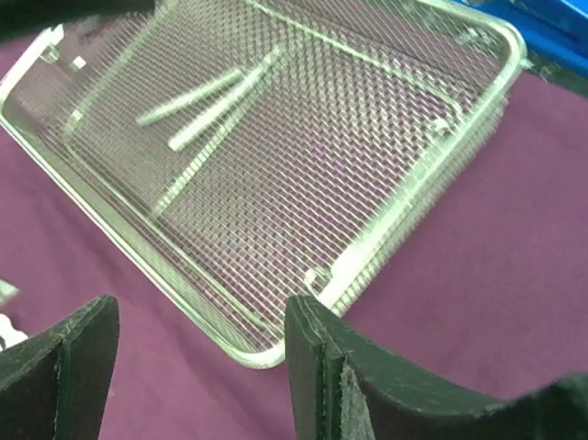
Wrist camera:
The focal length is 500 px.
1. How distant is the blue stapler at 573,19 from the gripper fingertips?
31.2 cm.
